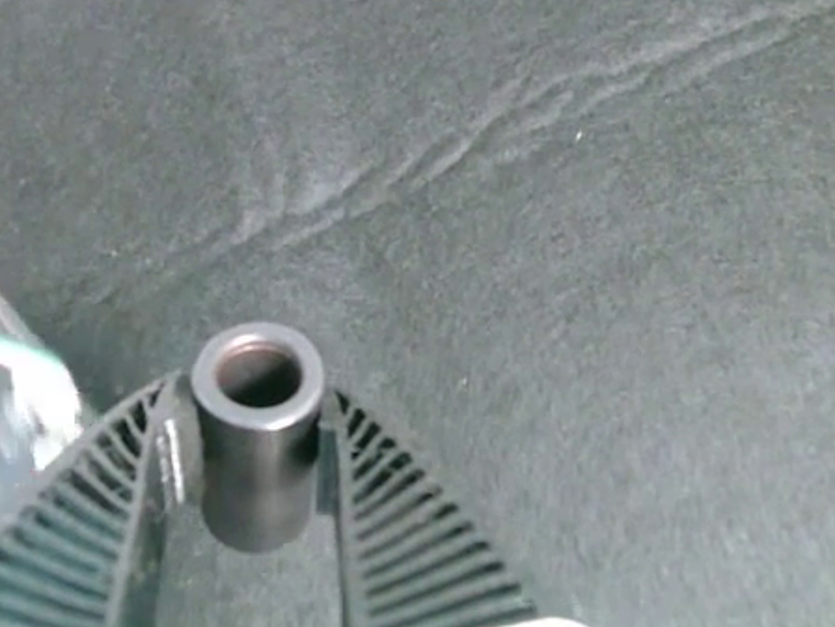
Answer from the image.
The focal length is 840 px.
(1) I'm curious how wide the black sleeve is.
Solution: 17 mm.
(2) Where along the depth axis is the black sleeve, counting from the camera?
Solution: 129 mm.
